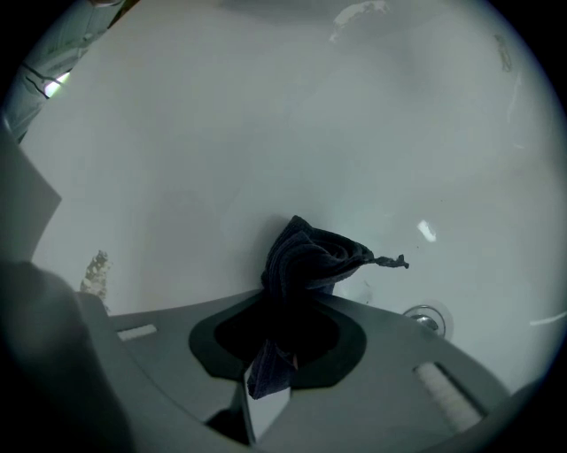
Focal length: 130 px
Please report the distance between the lens and the dark blue crumpled cloth seen at (310, 257).
Options: 48 mm | 102 mm | 11 mm | 23 mm
-> 102 mm
What's the camera depth reading for the point at (279, 286)?
Options: 175 mm | 96 mm
-> 96 mm
Please give distance of the point at (285, 259) from the dark blue crumpled cloth seen at (310, 257). (Unit: millimetres)
-> 19 mm
In this photo, does the point at (277, 277) lie less than 50 mm from the point the shot was taken from?
Options: No | Yes
-> No
What's the distance to the point at (287, 261) from the camera position?
Options: 1026 mm | 472 mm | 100 mm | 217 mm
-> 100 mm
How much distance separates the camera from the point at (371, 295)?
Options: 251 mm | 56 mm | 27 mm | 119 mm
-> 119 mm
i need the depth for the point at (321, 241)
Options: 263 mm | 172 mm | 112 mm | 403 mm
-> 112 mm
What's the distance from my viewpoint to the point at (285, 259)?
Options: 100 mm | 52 mm
-> 100 mm
